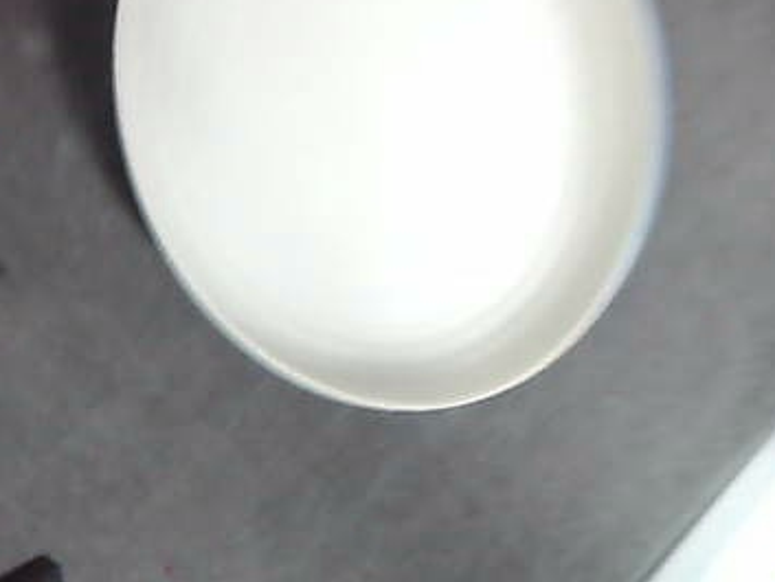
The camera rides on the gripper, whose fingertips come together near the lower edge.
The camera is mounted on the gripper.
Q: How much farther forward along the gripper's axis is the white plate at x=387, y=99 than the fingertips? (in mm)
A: 256 millimeters.
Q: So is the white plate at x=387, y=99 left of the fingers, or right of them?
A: Left.
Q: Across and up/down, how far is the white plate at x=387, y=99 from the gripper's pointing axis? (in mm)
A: Left by 18 millimeters / up by 27 millimeters.
